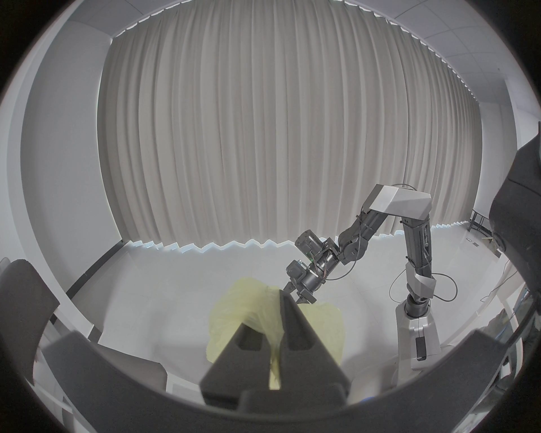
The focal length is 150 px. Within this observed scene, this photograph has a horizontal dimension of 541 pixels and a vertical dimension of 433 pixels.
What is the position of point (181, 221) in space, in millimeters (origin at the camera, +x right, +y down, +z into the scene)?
(-913, 40, 1362)

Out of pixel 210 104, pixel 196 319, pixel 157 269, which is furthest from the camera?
pixel 157 269

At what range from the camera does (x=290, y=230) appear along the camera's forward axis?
1.470 meters

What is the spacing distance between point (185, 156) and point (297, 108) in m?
1.026

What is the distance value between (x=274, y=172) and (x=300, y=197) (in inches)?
12.97

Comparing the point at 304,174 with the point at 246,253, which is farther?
the point at 246,253

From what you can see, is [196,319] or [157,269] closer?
[196,319]

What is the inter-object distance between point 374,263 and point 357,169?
89.0 centimetres

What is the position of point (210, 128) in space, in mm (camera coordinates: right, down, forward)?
(-503, -743, 1048)

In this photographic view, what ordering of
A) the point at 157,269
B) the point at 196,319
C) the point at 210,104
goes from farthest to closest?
1. the point at 157,269
2. the point at 210,104
3. the point at 196,319

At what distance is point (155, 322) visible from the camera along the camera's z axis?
2.189 feet

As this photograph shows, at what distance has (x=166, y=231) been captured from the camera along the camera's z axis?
53.95 inches

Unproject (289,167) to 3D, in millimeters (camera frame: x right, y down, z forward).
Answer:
(163, -436, 1220)

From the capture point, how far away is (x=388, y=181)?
48.38 inches

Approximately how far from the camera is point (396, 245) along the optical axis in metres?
1.361

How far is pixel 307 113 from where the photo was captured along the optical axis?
3.343ft

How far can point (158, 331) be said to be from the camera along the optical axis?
0.620 metres

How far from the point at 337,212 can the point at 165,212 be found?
176.1 cm

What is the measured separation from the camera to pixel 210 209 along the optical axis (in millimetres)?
1310

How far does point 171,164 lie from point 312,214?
1423 millimetres

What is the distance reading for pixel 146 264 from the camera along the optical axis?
1177 millimetres

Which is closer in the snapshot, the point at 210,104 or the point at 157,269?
the point at 210,104

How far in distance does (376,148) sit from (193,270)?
2.018m
